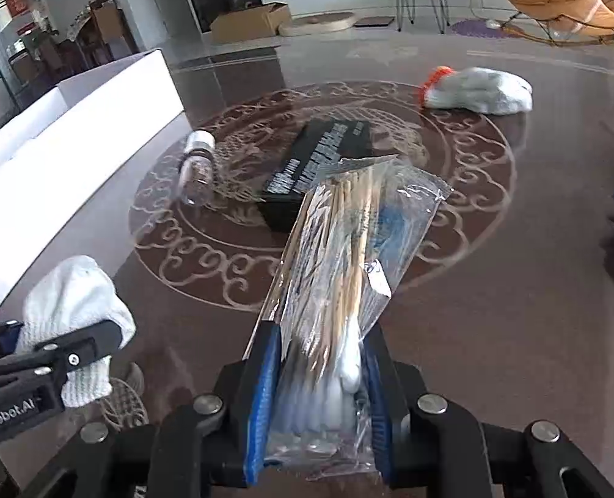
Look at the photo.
(1) Say whether point 556,36 sits closer to the lens than point 49,43 does.
Solution: yep
(2) Say whether point 455,217 is located less than 13 inches from the camera that shot this.
Solution: yep
(3) Can you tell if point 237,388 is more than 1.4 inches away from the camera?
Solution: yep
(4) I'd like to know the distance between point 395,16 and point 463,241.
Solution: 105.3 inches
(5) For this image, determine the depth of point 463,241.
Solution: 8.7 inches
(6) How far into the scene is point 395,16, counting from the camera?
Solution: 88.9 inches
(7) Kindly provide the distance between point 448,161 and point 49,43.
Solution: 202.2 inches
